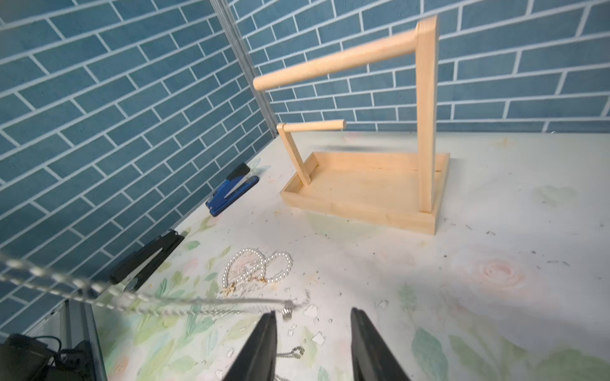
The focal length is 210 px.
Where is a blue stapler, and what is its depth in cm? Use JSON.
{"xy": [236, 185], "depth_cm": 59.2}
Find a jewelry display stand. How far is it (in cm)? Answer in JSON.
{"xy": [380, 188], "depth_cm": 43.7}
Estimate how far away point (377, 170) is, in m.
0.481
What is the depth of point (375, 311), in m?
0.280
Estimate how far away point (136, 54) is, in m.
0.542
